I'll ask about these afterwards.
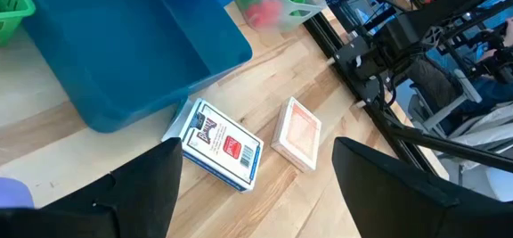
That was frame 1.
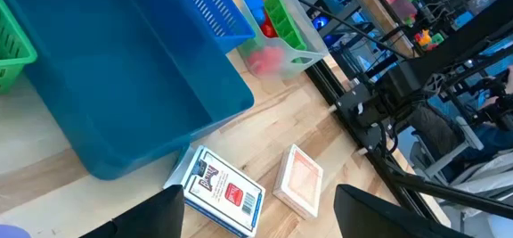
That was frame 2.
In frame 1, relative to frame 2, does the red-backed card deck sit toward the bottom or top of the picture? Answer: top
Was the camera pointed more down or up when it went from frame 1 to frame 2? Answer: up
